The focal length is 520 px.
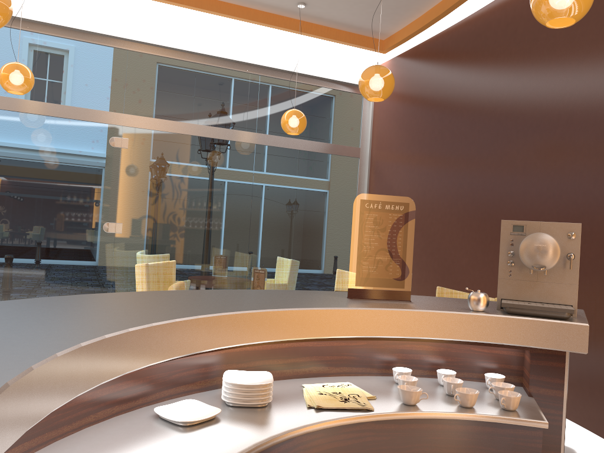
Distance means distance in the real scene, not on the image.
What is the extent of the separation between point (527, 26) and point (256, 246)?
155 inches

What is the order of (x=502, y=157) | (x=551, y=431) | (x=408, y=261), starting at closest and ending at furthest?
(x=551, y=431), (x=408, y=261), (x=502, y=157)

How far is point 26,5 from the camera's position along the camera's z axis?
5.66 meters

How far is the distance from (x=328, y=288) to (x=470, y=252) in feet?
7.95

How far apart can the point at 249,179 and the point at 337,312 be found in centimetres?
516

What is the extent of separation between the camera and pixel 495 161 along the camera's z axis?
501cm

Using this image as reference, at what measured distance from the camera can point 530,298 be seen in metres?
1.93

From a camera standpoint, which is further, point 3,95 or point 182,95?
point 182,95

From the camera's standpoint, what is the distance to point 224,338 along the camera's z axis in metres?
1.47

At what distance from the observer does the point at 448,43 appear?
589cm

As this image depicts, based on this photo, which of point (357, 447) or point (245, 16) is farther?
point (245, 16)

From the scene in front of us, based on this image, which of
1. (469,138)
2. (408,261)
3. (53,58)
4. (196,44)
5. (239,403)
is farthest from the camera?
(196,44)

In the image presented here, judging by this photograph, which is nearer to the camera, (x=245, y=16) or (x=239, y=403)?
(x=239, y=403)

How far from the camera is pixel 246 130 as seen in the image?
6.73 metres

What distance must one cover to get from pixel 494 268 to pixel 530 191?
32.2 inches

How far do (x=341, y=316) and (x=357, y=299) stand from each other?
28 centimetres

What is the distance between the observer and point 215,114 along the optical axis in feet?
21.6

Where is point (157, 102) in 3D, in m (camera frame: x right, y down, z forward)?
(-1.74, -1.49, 6.29)

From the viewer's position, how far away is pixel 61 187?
5.88m

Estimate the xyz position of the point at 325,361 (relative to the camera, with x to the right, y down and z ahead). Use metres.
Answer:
(0.09, 0.49, 1.92)

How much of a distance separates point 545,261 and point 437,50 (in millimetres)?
4802

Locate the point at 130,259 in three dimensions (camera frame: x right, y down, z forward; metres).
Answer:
(-2.03, 0.39, 6.18)

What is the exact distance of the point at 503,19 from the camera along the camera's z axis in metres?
5.04
